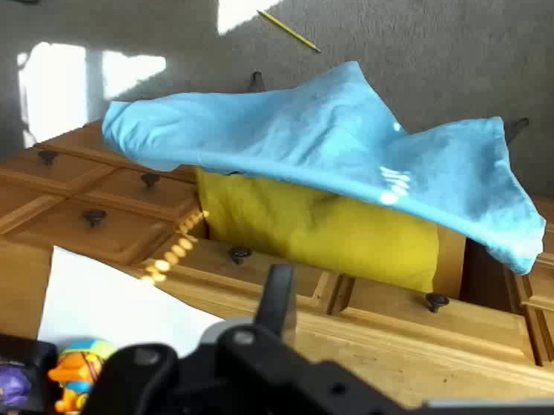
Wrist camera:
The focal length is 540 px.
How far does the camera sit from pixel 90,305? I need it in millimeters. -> Approx. 710 mm
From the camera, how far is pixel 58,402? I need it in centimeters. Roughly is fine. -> Approx. 71 cm
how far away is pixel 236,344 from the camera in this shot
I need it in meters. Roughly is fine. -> Approx. 0.11 m
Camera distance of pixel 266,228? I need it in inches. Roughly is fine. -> Approx. 33 in
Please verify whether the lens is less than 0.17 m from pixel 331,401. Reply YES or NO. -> YES
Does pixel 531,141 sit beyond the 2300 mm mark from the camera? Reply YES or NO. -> NO
